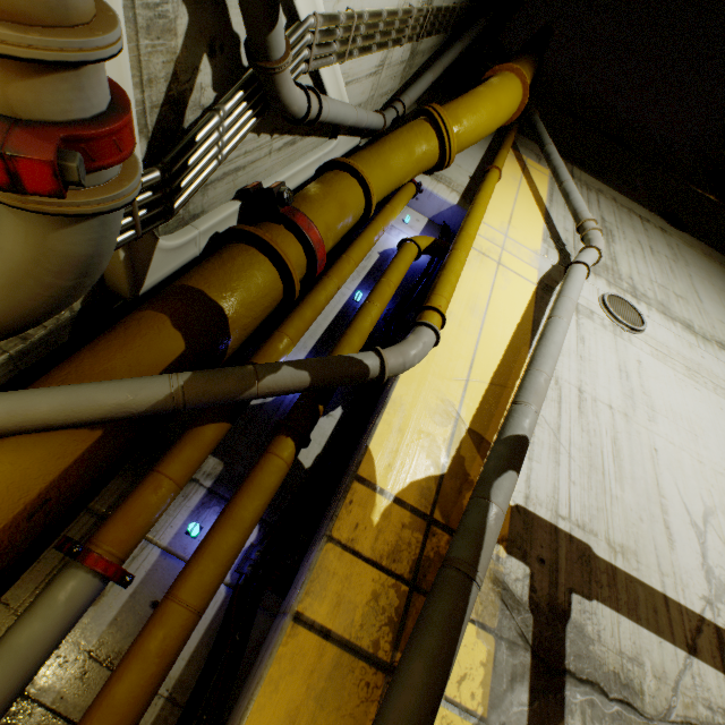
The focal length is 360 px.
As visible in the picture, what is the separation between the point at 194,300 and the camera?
2.81 metres

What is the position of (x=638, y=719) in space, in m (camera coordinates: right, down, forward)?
(1.85, 2.40, 2.44)

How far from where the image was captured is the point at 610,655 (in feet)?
8.59

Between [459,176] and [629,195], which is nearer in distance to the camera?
[459,176]

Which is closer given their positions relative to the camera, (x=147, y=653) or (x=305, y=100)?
(x=147, y=653)

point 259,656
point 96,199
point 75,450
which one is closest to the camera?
point 96,199

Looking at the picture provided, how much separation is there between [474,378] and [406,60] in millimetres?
6031

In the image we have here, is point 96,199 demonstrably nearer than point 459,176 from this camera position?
Yes

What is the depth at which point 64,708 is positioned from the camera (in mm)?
1921

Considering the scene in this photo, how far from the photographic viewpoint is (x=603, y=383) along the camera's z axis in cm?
454

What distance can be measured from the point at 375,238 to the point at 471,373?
2.23m

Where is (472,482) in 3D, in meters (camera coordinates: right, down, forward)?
(0.93, 1.01, 3.06)

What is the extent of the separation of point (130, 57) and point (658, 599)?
5329mm

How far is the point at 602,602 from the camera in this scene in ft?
9.30

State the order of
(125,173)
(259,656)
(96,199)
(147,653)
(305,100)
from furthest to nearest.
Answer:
1. (305,100)
2. (259,656)
3. (147,653)
4. (125,173)
5. (96,199)

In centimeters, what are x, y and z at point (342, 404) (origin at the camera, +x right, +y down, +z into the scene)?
(-20, 42, 358)

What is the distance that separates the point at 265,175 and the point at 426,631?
4303 millimetres

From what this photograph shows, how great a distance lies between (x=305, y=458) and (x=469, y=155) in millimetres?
7348

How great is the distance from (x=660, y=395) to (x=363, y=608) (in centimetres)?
486

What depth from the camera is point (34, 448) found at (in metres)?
1.94

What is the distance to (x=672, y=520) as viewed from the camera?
3598 millimetres

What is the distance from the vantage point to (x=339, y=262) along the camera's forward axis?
13.7ft

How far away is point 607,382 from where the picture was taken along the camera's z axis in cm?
459
